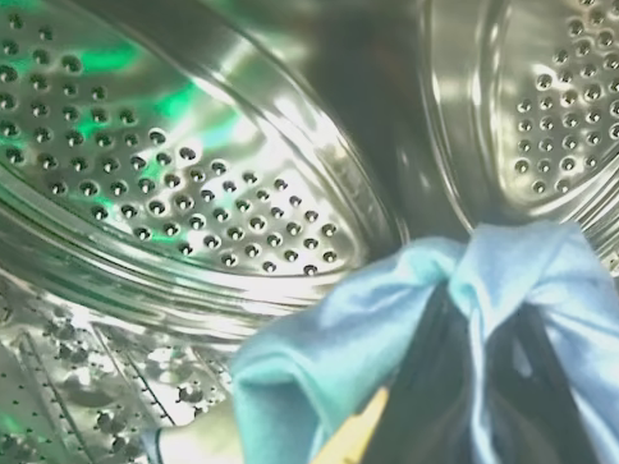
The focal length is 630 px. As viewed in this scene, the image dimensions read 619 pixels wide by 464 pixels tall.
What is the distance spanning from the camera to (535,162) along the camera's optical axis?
14.86 inches

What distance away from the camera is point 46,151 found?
0.42m

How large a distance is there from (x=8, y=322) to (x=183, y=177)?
11.8cm

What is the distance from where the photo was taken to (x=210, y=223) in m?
0.44

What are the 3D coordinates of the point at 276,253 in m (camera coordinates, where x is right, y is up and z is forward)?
(-0.020, -0.014, 0.442)

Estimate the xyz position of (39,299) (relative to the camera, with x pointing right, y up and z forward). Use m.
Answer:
(-0.150, -0.038, 0.417)

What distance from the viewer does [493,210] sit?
384mm

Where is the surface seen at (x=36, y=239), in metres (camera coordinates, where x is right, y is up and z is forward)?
(-0.157, -0.003, 0.429)

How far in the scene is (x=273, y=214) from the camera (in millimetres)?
429

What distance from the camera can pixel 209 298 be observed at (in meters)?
0.45

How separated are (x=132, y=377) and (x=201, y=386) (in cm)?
3.8

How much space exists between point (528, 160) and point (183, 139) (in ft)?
0.69

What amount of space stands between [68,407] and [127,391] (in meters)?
0.03

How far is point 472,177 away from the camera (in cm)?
38.2

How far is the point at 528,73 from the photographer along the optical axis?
349 mm

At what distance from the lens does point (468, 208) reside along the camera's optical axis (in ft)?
1.27
